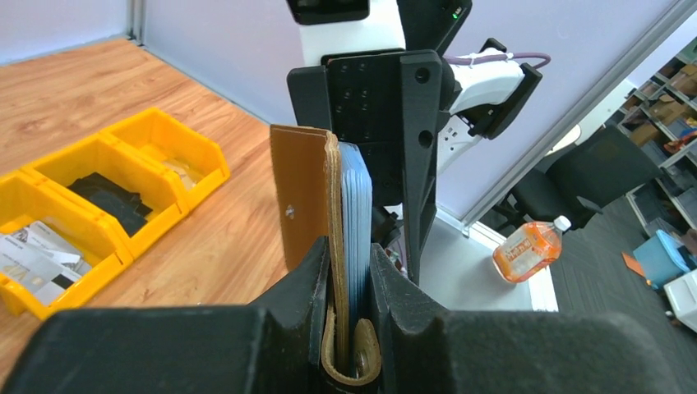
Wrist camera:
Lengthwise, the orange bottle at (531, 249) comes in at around 0.200 m.
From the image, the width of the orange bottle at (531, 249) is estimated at 0.105 m.
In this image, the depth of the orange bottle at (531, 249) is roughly 0.823 m.
